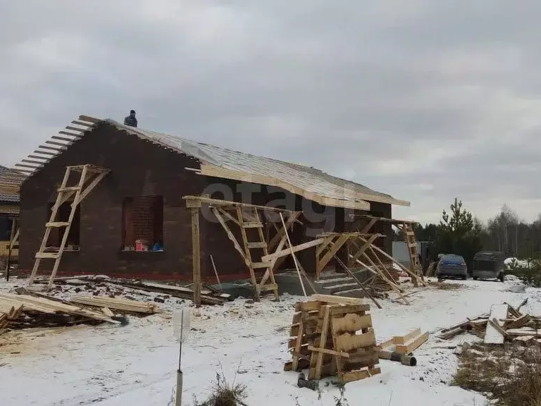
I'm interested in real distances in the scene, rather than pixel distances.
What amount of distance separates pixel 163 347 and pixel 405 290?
12.2m

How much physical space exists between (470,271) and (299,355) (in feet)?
78.8

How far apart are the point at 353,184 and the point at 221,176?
1409 cm

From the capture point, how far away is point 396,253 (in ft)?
102

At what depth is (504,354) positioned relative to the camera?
833 cm

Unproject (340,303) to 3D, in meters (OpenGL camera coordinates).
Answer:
(0.97, -1.39, -6.99)

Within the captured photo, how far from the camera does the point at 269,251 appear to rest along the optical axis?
15081mm

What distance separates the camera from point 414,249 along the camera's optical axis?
69.0ft

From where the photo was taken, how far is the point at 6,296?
33.8 feet

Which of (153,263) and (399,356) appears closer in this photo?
(399,356)

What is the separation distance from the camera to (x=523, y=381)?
608 centimetres

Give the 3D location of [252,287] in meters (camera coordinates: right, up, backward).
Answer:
(-0.47, -2.20, -13.26)

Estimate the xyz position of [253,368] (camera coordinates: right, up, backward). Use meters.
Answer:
(-0.24, -2.35, -7.17)

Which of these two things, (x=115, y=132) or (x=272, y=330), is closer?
(x=272, y=330)

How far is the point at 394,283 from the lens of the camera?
52.4 feet

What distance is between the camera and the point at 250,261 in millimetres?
12807

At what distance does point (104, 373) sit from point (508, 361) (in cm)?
591

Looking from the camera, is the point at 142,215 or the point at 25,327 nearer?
the point at 25,327

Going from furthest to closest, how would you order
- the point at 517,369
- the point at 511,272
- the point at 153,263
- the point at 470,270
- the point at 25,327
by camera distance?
1. the point at 470,270
2. the point at 511,272
3. the point at 153,263
4. the point at 25,327
5. the point at 517,369

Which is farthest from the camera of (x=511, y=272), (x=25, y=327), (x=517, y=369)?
(x=511, y=272)

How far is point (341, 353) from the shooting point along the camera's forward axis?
637 centimetres

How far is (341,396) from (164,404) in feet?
6.71

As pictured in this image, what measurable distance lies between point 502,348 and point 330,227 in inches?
346
